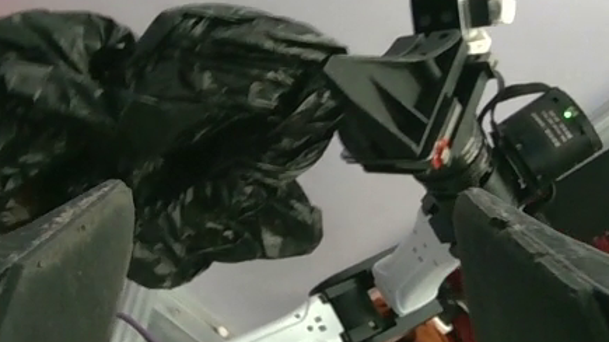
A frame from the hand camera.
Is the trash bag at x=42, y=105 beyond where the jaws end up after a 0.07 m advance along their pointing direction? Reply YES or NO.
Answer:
YES.
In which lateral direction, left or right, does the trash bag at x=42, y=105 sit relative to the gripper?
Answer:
Left.
